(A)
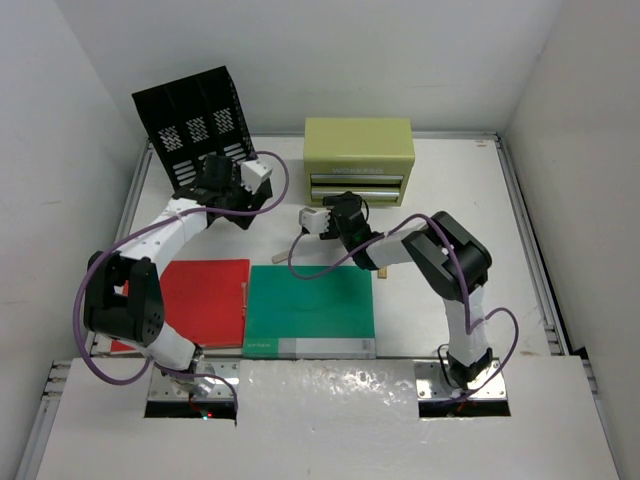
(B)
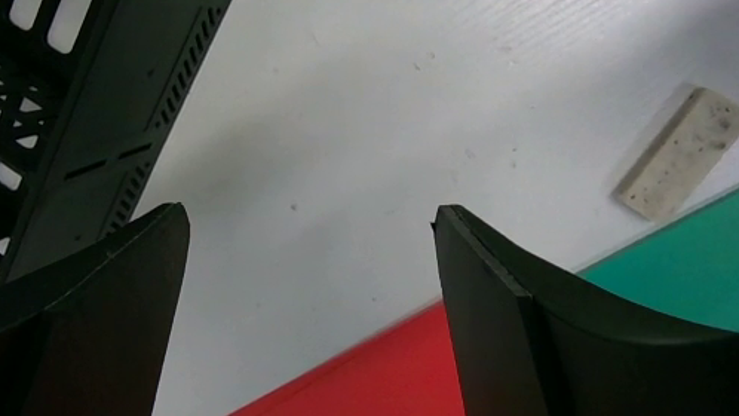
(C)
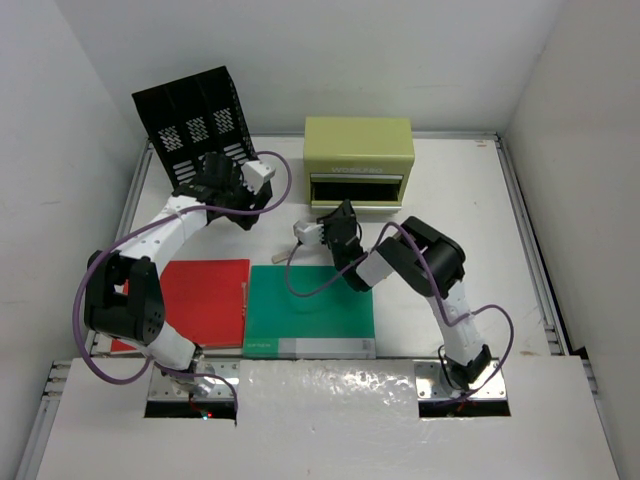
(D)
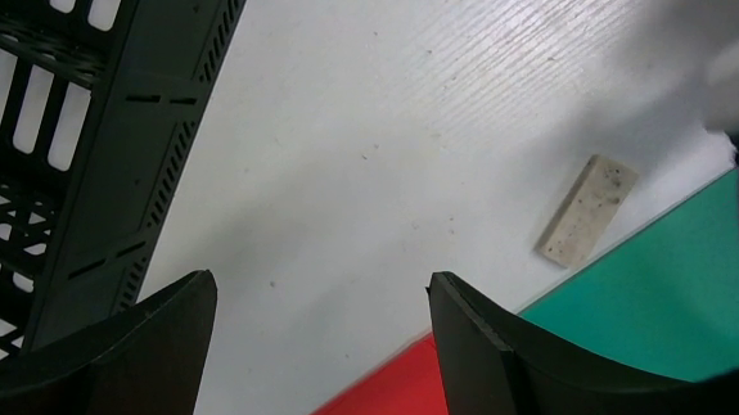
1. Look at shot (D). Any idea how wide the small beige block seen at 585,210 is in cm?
2.4 cm or so.
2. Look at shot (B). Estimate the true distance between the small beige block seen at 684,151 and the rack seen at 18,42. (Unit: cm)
30.2 cm or so.
